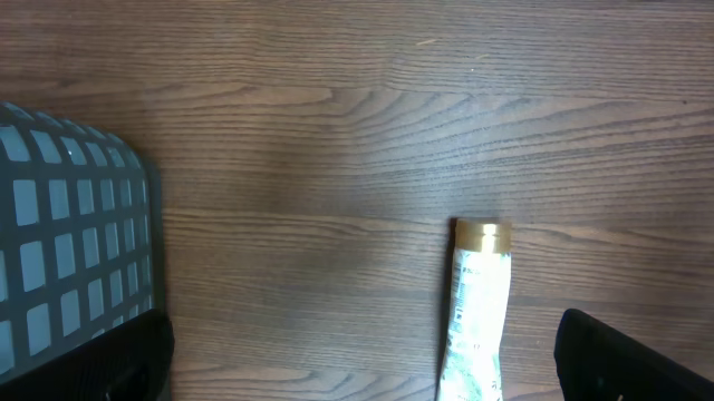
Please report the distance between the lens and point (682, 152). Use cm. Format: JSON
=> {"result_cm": 34.4}
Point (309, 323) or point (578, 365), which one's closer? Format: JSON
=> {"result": "point (578, 365)"}
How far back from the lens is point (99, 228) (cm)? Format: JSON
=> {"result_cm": 26.1}
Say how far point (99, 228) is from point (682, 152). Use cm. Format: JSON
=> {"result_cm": 51.0}
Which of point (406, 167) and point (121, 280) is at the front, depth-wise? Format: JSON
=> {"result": "point (121, 280)"}
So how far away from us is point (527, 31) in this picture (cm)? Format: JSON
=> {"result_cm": 34.2}
